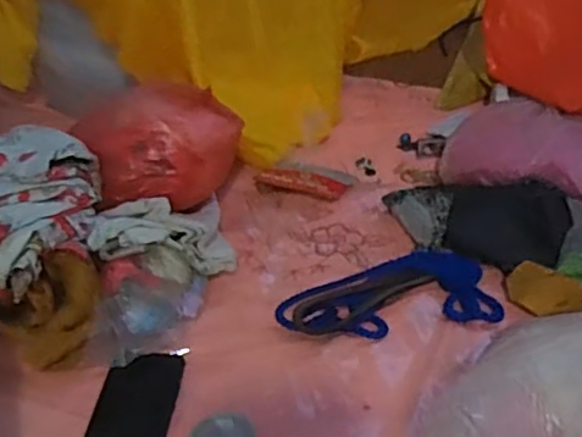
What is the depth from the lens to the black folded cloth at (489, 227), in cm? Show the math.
Edges: (391, 215), (569, 207)
True size across the line of sight: about 20.2 cm
Size in pixels = sqrt((569 - 391)^2 + (215 - 207)^2) = 178 px
Focal length: about 710 px
Depth = focal length * true size / size in pixels = 710 * 20.2 / 178 = 80.6 cm
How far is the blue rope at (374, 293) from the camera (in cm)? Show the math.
Edges: (274, 312), (480, 283)
True size across the line of sight: about 21.8 cm
Size in pixels = sqrt((480 - 274)^2 + (312 - 283)^2) = 208 px
Depth = focal length * true size / size in pixels = 710 * 21.8 / 208 = 74.4 cm
